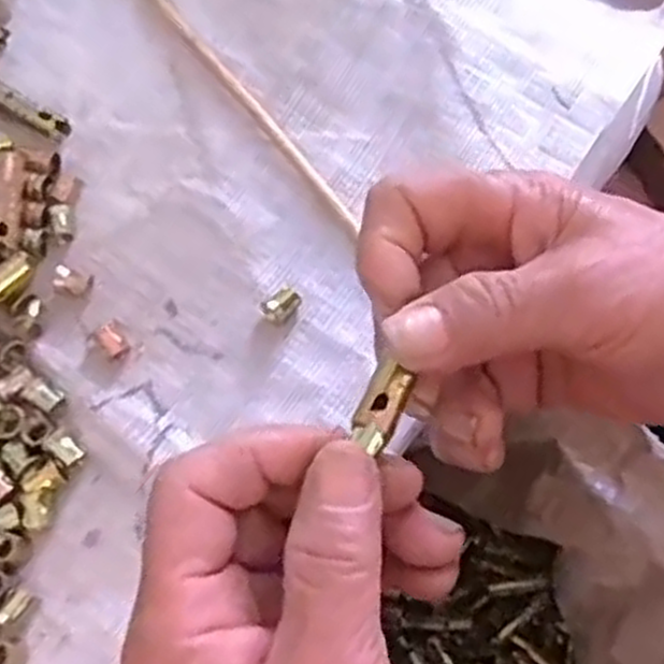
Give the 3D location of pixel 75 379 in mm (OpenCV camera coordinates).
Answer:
(-94, 17, 325)

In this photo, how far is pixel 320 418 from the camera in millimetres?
318

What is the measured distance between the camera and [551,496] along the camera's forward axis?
0.428 metres

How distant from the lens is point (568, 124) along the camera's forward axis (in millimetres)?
334

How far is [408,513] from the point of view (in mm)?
226

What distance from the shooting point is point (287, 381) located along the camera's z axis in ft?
1.063

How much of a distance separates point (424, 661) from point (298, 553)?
34.6 centimetres

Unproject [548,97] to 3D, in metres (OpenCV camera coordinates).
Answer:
(0.088, -0.095, 0.337)

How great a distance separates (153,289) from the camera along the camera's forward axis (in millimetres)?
340

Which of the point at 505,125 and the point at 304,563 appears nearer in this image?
the point at 304,563

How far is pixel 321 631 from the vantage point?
19.6cm

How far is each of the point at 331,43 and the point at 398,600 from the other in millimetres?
328

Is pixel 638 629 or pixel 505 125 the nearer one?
pixel 505 125

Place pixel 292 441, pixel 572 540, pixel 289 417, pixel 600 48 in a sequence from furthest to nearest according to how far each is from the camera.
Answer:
pixel 572 540 → pixel 600 48 → pixel 289 417 → pixel 292 441

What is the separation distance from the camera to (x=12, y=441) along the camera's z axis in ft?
1.026

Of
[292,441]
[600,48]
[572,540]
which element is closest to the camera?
[292,441]

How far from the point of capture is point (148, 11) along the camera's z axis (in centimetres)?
37.6

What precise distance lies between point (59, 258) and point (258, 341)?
8.7cm

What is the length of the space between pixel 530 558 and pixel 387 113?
0.296 metres

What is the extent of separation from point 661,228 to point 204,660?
0.529ft

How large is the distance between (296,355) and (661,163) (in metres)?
0.586

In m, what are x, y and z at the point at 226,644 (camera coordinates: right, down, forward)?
(-0.024, 0.071, 0.200)
